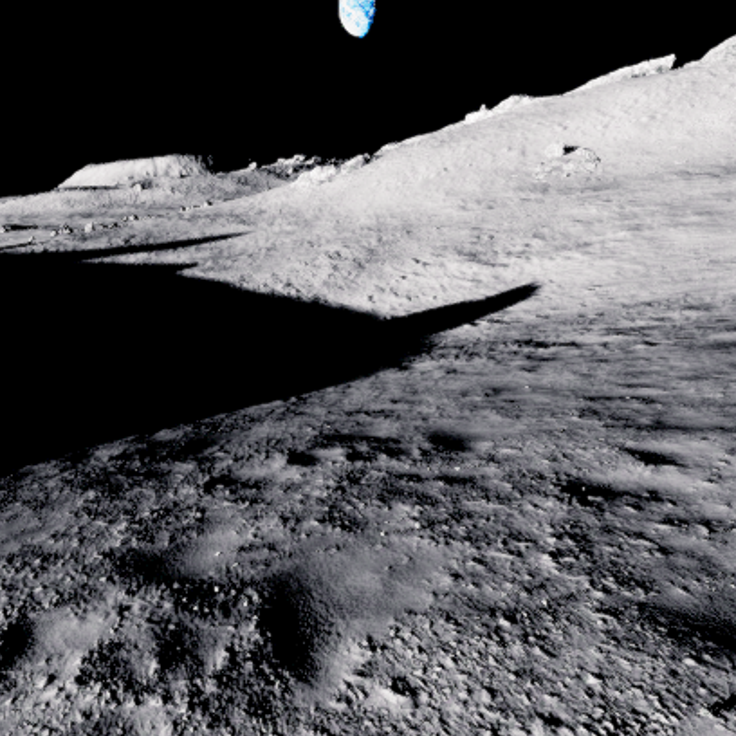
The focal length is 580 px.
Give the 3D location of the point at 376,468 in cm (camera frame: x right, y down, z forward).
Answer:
(9, 119, 669)

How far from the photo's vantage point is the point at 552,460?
617cm

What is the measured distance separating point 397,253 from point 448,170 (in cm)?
2918

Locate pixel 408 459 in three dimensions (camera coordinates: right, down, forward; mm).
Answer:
(483, 1119, 6911)

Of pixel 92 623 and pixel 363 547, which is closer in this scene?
pixel 92 623

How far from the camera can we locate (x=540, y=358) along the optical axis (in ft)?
50.1

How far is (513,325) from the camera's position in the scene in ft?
82.0

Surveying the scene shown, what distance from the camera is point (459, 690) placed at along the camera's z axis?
114 inches

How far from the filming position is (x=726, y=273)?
24198 mm

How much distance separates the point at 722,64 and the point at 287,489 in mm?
85285

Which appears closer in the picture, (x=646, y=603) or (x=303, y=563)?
(x=646, y=603)

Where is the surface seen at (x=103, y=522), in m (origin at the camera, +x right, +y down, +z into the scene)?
(-2.79, 1.64, 5.88)

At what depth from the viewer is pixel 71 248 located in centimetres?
7100

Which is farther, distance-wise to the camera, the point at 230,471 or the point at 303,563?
the point at 230,471

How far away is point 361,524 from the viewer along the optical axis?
5086 millimetres

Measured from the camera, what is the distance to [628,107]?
68961mm

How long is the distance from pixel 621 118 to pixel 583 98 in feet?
31.3

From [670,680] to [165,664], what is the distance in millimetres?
2821

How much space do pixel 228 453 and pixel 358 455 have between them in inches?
85.0

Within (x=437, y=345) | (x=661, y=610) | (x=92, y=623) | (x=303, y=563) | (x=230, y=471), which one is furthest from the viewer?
(x=437, y=345)

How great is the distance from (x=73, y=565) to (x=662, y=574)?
4653 mm

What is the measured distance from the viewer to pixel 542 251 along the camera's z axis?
38.7 m

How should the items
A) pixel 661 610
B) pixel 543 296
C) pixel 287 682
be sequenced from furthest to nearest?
1. pixel 543 296
2. pixel 661 610
3. pixel 287 682
